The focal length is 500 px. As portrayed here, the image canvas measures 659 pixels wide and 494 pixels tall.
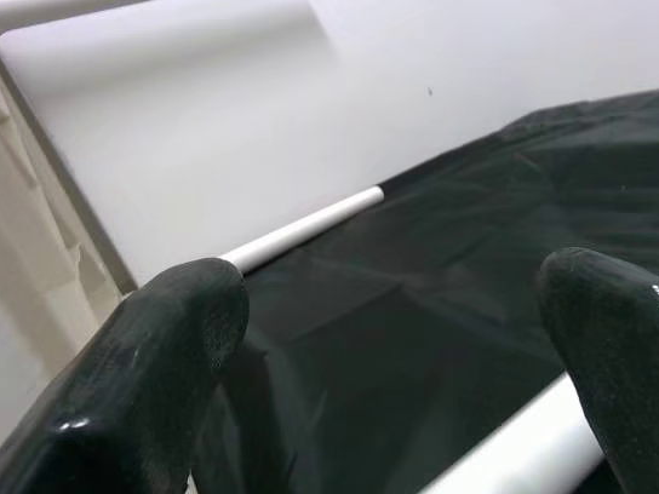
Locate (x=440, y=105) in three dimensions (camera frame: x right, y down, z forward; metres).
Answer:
(0.186, -0.237, 0.817)

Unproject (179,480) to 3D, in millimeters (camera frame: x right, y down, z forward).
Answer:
(-22, 35, 73)

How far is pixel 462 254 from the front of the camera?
44.4 centimetres

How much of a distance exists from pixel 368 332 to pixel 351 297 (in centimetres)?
7.4

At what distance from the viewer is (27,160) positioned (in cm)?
26.1

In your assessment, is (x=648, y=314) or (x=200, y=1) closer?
(x=648, y=314)

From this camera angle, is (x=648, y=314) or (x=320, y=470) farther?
(x=320, y=470)

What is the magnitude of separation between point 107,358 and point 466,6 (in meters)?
0.889

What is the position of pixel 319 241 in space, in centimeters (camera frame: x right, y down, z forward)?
(-1.3, -0.7, 65.6)

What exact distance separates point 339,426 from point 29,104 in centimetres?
52.7

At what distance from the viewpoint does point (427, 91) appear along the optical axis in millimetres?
803

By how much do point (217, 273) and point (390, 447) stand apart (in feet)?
0.649

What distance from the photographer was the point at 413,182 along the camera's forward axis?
754mm

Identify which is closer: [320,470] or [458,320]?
[320,470]

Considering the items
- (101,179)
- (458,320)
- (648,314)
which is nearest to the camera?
(648,314)

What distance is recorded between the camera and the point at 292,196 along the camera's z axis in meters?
0.728

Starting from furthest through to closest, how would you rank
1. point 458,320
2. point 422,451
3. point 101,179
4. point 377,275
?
point 101,179 → point 377,275 → point 458,320 → point 422,451

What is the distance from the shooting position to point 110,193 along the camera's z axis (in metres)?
0.628

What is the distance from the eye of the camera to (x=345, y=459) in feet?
0.841

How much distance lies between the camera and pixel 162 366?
65mm

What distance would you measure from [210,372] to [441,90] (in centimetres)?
80.9

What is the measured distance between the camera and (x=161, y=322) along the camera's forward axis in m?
0.069

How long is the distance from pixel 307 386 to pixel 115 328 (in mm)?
285
